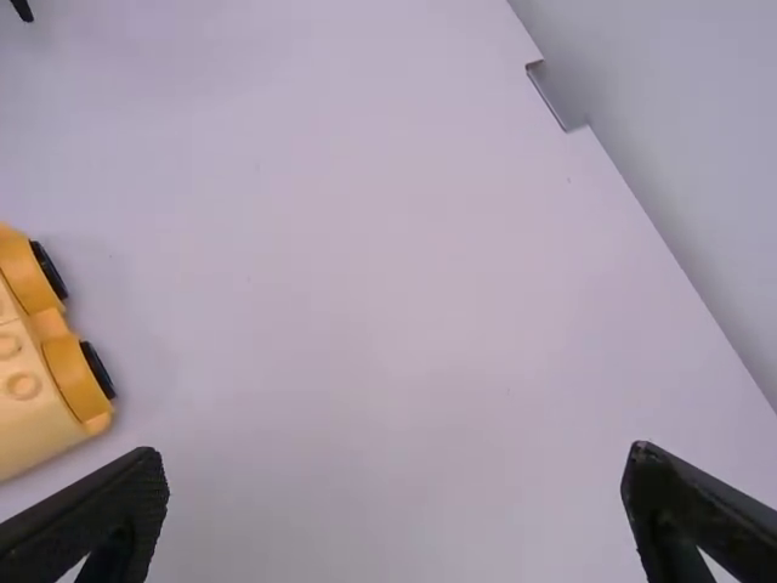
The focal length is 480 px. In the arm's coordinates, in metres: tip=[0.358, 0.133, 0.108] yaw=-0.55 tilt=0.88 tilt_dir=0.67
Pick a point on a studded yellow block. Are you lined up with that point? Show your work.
Studded yellow block: pixel (55, 406)
Going straight down, the gripper lands at: (275, 472)
Gap right in the image ≈ -0.085 m
Gap up in the image ≈ 0.023 m
Image right, in the arm's axes = (cos(yaw), sin(yaw)) = (cos(-0.55), sin(-0.55)) = (0.853, -0.523)
Image up, in the arm's axes = (-sin(yaw), cos(yaw)) = (0.523, 0.853)
Move = gap right · image right + gap up · image up = -0.085 · (0.853, -0.523) + 0.023 · (0.523, 0.853) = (-0.060, 0.064) m
New position = tip + move = (0.358, 0.133) + (-0.060, 0.064) = (0.298, 0.197) m
Length of the move = √((-0.060)² + 0.064²) = 0.088 m
Lined up (within 0.02 m)? 0.088 ≥ 0.02, so no
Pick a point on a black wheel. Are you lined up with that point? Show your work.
Black wheel: pixel (46, 266)
Going straight down, the gripper lands at: (275, 472)
Gap right in the image ≈ -0.103 m
Gap up in the image ≈ 0.080 m
Image right, in the arm's axes = (cos(yaw), sin(yaw)) = (cos(-0.55), sin(-0.55)) = (0.853, -0.523)
Image up, in the arm's axes = (-sin(yaw), cos(yaw)) = (0.523, 0.853)
Move = gap right · image right + gap up · image up = -0.103 · (0.853, -0.523) + 0.080 · (0.523, 0.853) = (-0.046, 0.122) m
New position = tip + move = (0.358, 0.133) + (-0.046, 0.122) = (0.312, 0.255) m
Length of the move = √((-0.046)² + 0.122²) = 0.130 m
Lined up (within 0.02 m)? 0.130 ≥ 0.02, so no
